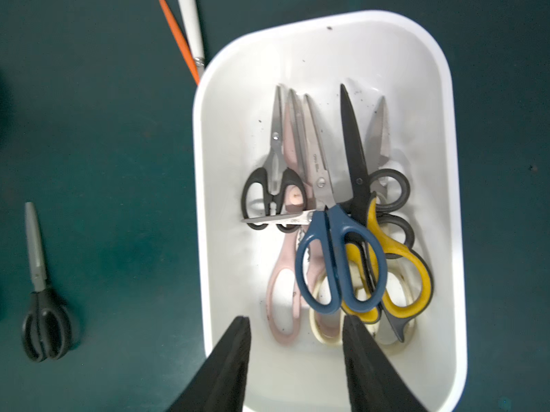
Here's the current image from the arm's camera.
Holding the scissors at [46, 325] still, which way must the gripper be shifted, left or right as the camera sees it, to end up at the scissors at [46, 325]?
left
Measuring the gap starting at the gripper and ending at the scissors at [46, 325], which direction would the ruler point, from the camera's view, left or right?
left
